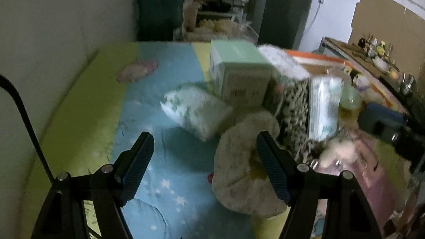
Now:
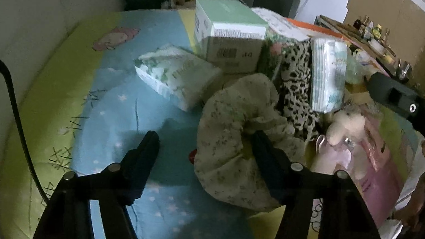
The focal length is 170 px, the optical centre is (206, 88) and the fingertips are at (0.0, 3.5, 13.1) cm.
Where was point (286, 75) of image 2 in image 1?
[287, 111]
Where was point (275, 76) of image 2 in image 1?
[278, 112]
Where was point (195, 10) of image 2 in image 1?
[210, 50]
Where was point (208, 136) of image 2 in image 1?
[223, 162]
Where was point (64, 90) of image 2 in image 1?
[93, 117]
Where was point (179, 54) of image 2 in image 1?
[199, 94]
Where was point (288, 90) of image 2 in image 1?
[287, 124]
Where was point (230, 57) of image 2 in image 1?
[240, 95]
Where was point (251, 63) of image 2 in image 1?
[258, 99]
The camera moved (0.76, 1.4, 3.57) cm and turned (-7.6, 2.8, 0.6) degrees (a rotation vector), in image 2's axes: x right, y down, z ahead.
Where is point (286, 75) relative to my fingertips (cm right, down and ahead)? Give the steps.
Match in image 1: (287, 111)
Lens distortion: too large to triangulate
Estimated depth ≈ 14.4 cm
Right of the camera ≈ 7.4 cm
Down from the camera ≈ -1.2 cm
From the fingertips = (right, down, depth) − fingertips = (7.4, -1.2, 14.4) − (0.0, 3.5, 13.1) = (7.4, -4.7, 1.3) cm
Between the fingers? no
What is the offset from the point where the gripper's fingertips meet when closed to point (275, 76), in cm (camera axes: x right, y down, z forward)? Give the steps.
Match in image 1: (278, 112)
Lens distortion: too large to triangulate
Estimated depth ≈ 16.0 cm
Right of the camera ≈ 7.0 cm
Down from the camera ≈ -1.2 cm
From the fingertips = (right, down, depth) − fingertips = (7.0, -1.2, 16.0) − (0.0, 3.5, 13.1) = (7.0, -4.7, 2.9) cm
Between the fingers? no
